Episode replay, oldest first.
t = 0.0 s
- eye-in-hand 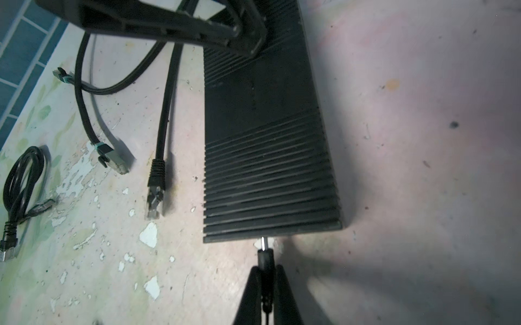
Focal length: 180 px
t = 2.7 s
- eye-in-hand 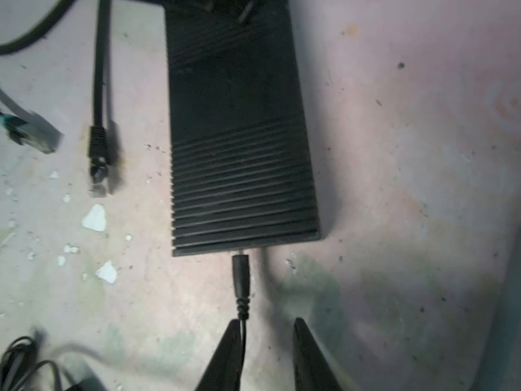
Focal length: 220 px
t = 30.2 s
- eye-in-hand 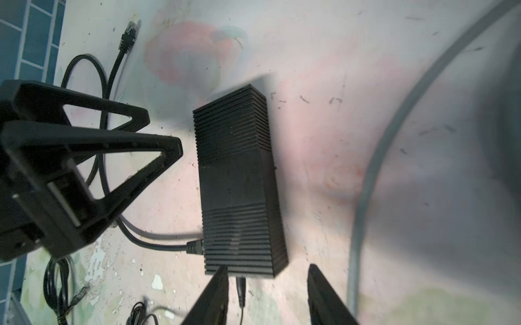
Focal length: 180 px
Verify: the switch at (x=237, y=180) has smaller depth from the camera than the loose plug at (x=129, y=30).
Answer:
Yes.
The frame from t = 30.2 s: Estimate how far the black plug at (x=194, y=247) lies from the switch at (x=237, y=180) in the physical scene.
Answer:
0.081 m.
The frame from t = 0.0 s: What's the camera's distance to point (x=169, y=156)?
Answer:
0.156 m.
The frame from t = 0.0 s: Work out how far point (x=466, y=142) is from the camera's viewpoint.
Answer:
0.079 m.
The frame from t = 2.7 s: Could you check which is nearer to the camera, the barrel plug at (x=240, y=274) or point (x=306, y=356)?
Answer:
Point (x=306, y=356).
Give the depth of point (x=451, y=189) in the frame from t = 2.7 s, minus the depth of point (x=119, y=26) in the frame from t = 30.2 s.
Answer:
-0.213 m.
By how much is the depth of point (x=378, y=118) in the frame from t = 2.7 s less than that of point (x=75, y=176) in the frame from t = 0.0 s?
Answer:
0.107 m.
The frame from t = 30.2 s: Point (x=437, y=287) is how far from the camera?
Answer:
0.110 m.
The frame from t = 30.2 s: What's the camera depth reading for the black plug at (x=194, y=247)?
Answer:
0.176 m.
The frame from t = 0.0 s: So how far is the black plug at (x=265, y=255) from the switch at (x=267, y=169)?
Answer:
0.040 m.
